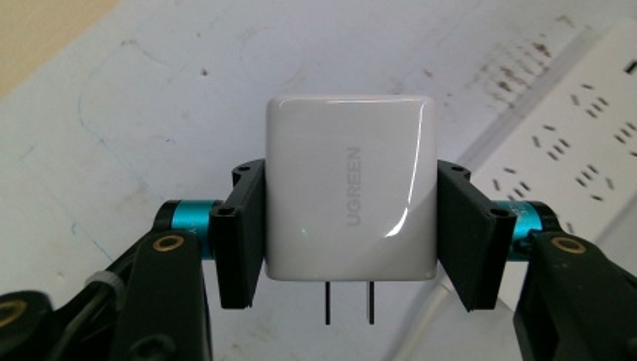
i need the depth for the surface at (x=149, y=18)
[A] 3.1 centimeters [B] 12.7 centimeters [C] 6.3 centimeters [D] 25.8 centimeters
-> D
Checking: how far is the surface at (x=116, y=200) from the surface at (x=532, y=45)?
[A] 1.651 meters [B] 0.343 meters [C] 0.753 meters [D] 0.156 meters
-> B
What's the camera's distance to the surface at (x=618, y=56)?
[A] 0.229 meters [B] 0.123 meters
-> A
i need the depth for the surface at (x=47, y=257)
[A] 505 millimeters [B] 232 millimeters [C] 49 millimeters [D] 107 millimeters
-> B
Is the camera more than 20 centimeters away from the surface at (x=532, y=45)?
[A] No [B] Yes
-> B
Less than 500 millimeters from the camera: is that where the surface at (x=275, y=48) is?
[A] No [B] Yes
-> B
